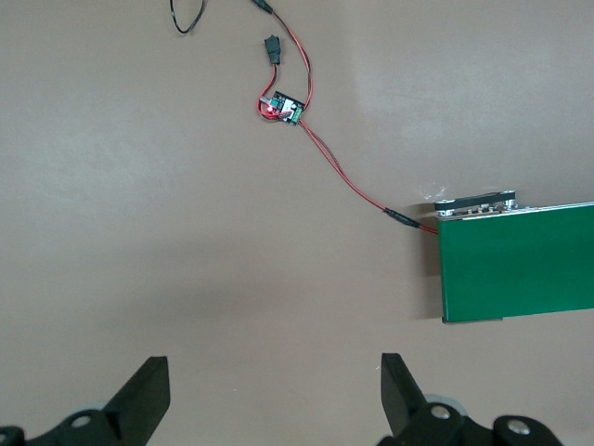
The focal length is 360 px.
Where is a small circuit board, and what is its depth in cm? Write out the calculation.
Pixel: (288, 107)
Edge pixels: (269, 100), (300, 115)
Apparent span = sqrt((300 - 269)^2 + (115 - 100)^2) = 34 px
True span: about 5.1 cm
Depth = focal length * true span / apparent span = 360 * 5.1 / 34 = 54.0 cm
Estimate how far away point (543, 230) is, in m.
0.485
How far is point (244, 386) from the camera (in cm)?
62.3
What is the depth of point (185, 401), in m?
0.634
